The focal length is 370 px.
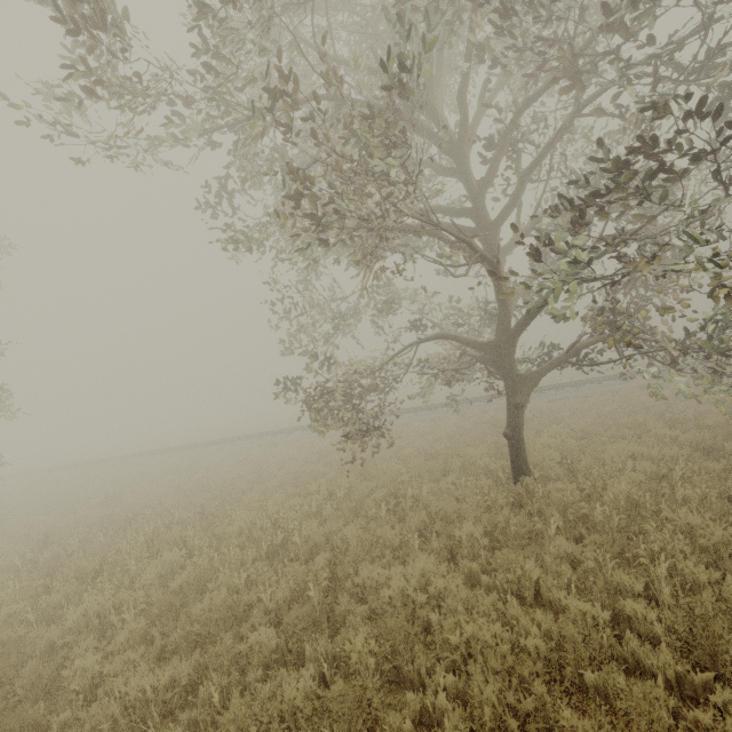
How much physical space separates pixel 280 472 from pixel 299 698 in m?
11.2

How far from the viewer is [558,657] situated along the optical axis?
4.17 m

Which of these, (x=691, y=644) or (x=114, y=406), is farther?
(x=114, y=406)

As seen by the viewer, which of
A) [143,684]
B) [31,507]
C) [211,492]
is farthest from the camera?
[31,507]

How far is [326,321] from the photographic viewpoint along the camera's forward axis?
1336 centimetres

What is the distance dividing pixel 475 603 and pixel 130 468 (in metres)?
24.7

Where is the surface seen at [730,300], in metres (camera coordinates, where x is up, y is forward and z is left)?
(0.82, 4.59, -4.57)

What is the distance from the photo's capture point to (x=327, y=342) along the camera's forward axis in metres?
12.0

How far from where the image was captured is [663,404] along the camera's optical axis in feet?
44.5

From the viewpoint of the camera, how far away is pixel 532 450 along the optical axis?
1101 centimetres

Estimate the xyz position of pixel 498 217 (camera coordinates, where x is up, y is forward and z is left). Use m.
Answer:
(3.54, 8.75, -3.16)

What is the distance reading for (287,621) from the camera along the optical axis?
16.1 ft

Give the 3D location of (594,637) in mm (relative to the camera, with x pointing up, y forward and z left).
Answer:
(-2890, 3895, -2428)

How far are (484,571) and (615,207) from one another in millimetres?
9008

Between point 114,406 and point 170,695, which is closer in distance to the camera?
point 170,695

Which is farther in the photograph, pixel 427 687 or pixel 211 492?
pixel 211 492

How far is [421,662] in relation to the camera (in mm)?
4109

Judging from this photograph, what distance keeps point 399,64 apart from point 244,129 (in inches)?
171

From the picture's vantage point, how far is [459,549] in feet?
21.3

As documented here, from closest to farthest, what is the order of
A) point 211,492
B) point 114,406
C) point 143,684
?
point 143,684 < point 211,492 < point 114,406

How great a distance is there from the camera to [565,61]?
571 cm

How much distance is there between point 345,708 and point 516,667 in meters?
1.72

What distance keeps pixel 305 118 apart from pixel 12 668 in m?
8.53
